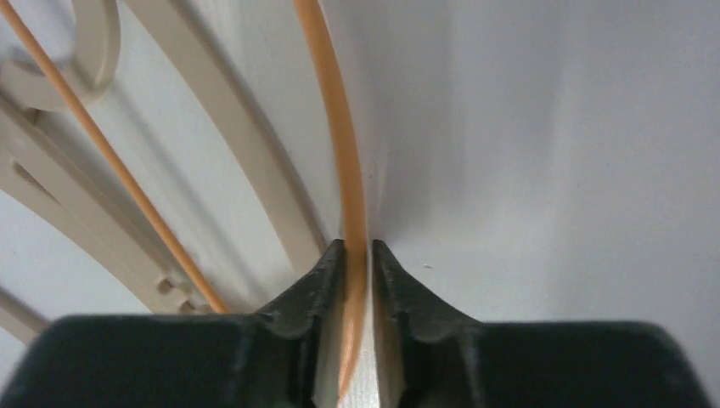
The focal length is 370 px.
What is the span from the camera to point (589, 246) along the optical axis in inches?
5.21

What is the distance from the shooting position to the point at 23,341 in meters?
0.224

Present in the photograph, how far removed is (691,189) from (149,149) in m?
0.211

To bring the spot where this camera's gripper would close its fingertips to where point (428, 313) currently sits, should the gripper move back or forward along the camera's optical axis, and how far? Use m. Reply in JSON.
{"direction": "back", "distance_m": 0.073}

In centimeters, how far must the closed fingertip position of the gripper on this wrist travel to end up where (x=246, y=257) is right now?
5.7

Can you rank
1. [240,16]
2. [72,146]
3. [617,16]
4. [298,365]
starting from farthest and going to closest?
[72,146] > [240,16] > [617,16] > [298,365]

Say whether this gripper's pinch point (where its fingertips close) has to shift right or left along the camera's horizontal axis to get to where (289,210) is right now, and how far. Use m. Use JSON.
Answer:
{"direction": "left", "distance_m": 0.029}

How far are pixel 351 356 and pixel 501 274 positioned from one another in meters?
0.071

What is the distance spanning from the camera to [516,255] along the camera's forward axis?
0.140 m

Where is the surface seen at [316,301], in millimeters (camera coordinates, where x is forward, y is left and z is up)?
(84, 11, -22)

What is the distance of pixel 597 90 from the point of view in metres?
0.117

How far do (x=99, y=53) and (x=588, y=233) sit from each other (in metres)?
0.206

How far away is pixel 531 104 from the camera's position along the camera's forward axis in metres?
0.123

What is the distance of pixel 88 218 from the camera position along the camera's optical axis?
0.178m

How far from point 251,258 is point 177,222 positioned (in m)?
0.041

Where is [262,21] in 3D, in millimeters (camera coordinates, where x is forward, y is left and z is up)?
(136, 37, 68)

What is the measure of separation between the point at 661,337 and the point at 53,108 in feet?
0.730

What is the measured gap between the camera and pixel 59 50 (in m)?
0.161

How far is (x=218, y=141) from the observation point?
0.509ft

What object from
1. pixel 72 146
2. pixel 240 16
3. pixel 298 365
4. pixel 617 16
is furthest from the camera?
pixel 72 146

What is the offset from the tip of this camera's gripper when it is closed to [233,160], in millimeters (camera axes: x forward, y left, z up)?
(7, 54, 36)

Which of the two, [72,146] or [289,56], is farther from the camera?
[72,146]

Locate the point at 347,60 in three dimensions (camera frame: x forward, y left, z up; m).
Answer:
(0.133, 0.006, 0.052)

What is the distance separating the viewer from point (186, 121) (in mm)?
156

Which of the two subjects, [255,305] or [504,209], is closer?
[504,209]

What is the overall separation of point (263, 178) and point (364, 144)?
45 mm

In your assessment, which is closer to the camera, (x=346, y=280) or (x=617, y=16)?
(x=617, y=16)
